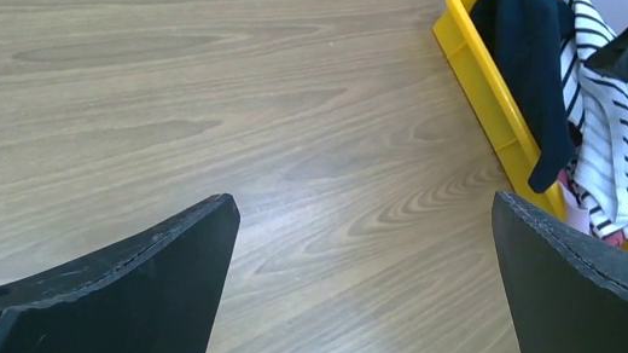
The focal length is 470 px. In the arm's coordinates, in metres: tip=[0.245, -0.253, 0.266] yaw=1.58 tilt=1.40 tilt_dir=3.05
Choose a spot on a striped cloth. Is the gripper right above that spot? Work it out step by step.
Striped cloth: pixel (622, 166)
Where the gripper would land: (205, 316)
Error right in the picture ≈ 0.367 m
Error up in the picture ≈ 0.158 m
Picture right, in the arm's axes = (cos(yaw), sin(yaw)) = (cos(1.58), sin(1.58)) = (-0.009, 1.000)
Picture up, in the arm's axes = (-sin(yaw), cos(yaw)) = (-1.000, -0.009)
Move = error right * picture right + error up * picture up = 0.367 * (-0.009, 1.000) + 0.158 * (-1.000, -0.009) = (-0.161, 0.366) m
Target = tip + move = (0.245, -0.253) + (-0.161, 0.366) = (0.084, 0.113) m
Distance to move = sqrt((-0.161)^2 + 0.366^2) = 0.400 m
Lined up (within 0.02 m)? 0.400 >= 0.02, so no
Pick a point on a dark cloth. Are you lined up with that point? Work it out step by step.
Dark cloth: pixel (522, 23)
Where the gripper would land: (205, 316)
Error right in the picture ≈ 0.269 m
Error up in the picture ≈ 0.317 m
Picture right, in the arm's axes = (cos(yaw), sin(yaw)) = (cos(1.58), sin(1.58)) = (-0.009, 1.000)
Picture up, in the arm's axes = (-sin(yaw), cos(yaw)) = (-1.000, -0.009)
Move = error right * picture right + error up * picture up = 0.269 * (-0.009, 1.000) + 0.317 * (-1.000, -0.009) = (-0.319, 0.266) m
Target = tip + move = (0.245, -0.253) + (-0.319, 0.266) = (-0.074, 0.013) m
Distance to move = sqrt((-0.319)^2 + 0.266^2) = 0.415 m
Lined up (within 0.02 m)? 0.415 >= 0.02, so no
